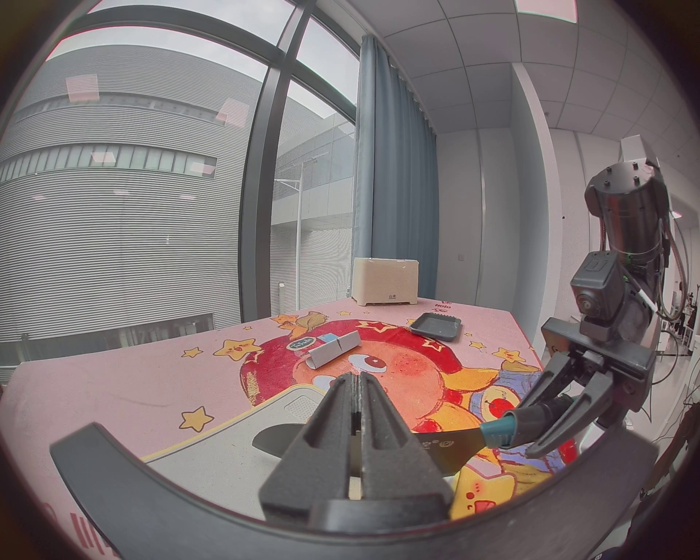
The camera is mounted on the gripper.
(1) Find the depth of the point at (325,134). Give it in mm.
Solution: around 1047 millimetres
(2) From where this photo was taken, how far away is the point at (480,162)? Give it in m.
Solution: around 2.089 metres
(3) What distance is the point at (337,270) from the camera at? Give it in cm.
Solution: around 129.5 centimetres
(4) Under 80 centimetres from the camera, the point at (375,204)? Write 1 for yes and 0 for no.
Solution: 0
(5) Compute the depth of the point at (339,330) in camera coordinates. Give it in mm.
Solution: around 417 millimetres
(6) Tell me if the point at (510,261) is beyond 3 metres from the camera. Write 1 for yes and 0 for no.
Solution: 0
